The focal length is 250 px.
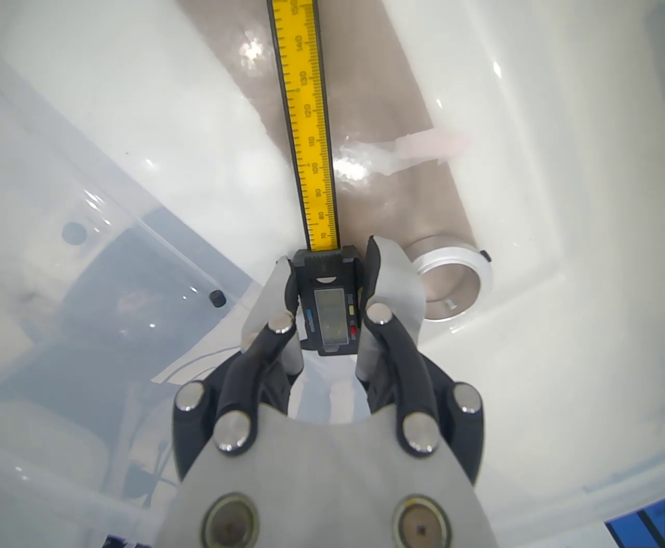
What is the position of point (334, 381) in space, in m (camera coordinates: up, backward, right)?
(-0.088, -0.185, 0.002)

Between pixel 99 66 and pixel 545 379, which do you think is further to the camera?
pixel 545 379

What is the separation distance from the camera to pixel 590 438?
0.260 m

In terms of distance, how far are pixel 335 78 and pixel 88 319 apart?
0.197 metres

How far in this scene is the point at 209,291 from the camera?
0.457 ft

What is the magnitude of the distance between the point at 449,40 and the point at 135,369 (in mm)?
261

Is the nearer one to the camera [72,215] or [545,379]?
[72,215]

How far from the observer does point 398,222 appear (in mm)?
120

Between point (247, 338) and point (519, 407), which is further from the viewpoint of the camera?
point (519, 407)

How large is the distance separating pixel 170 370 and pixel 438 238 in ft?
0.657

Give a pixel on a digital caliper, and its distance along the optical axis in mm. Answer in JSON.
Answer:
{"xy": [306, 129], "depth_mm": 89}

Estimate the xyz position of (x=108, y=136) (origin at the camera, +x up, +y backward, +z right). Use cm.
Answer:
(5.3, -9.7, -9.3)

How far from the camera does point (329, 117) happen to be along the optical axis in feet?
0.316

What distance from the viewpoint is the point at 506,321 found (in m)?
0.155

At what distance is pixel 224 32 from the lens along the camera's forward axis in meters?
0.081

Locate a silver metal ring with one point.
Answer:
(457, 286)

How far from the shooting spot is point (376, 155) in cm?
10.4

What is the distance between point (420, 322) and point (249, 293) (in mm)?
94

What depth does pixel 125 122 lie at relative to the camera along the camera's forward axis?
0.094m
